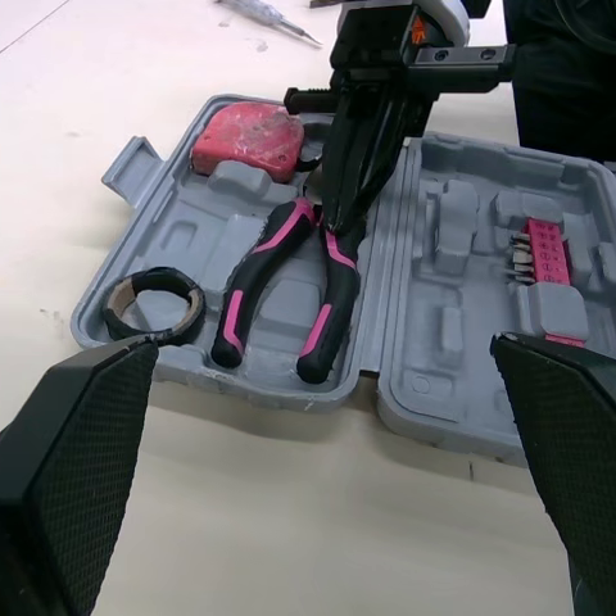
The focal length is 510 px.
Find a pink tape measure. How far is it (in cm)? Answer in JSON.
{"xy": [249, 134], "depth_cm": 28.8}
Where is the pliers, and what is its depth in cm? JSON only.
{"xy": [259, 272], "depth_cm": 22.3}
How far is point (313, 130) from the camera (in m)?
0.301
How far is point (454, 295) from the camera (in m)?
0.229
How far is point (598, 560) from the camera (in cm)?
7.0
